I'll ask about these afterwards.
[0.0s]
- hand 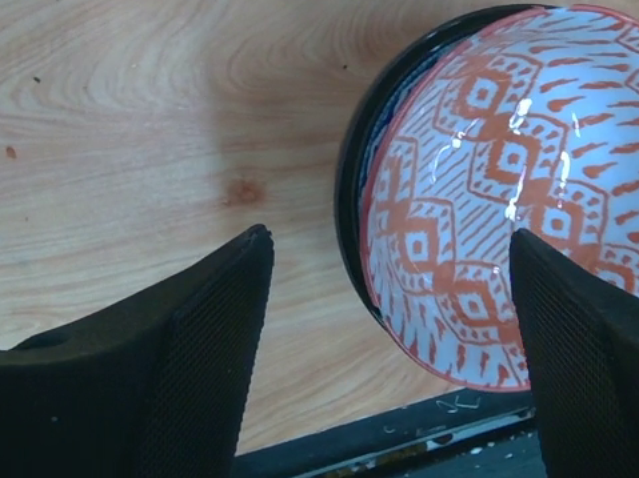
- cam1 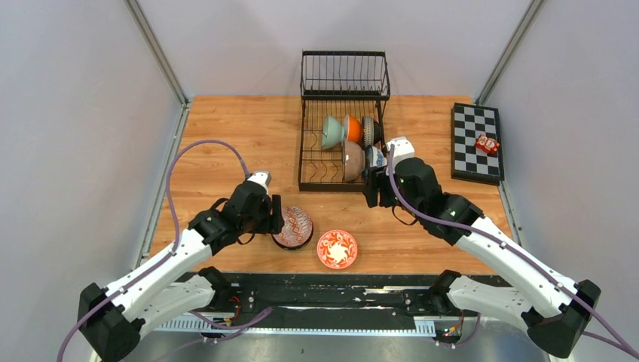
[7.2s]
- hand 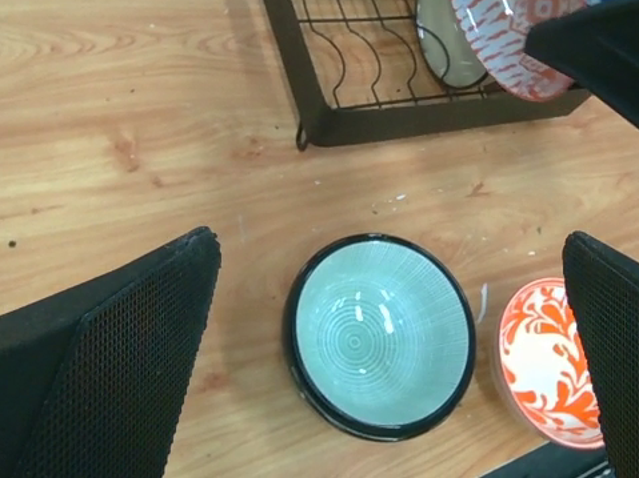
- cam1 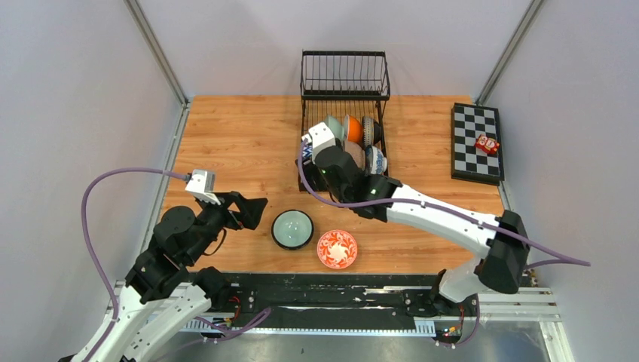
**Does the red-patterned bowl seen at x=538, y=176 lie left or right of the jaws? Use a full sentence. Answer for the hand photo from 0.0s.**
To reach the red-patterned bowl seen at x=538, y=176, the hand has to go right.

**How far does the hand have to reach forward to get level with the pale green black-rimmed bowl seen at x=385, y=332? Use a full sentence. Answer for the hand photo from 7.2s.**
Counting only the direction the gripper points, the pale green black-rimmed bowl seen at x=385, y=332 is ahead of the jaw tips by 0.076 m.

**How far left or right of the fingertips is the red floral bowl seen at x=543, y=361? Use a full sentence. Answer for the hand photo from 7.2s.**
The arm's lateral step to align the jaws with the red floral bowl seen at x=543, y=361 is 0.114 m right.

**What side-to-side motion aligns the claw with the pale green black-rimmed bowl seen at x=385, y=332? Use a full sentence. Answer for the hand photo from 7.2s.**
Measured left/right from the fingertips, the pale green black-rimmed bowl seen at x=385, y=332 sits 0.005 m left.

